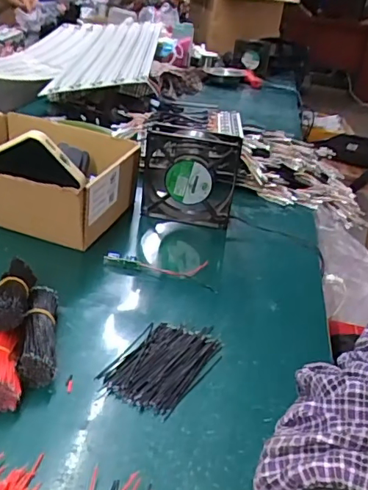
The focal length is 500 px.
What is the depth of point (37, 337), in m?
0.428
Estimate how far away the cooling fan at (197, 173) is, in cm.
66.8
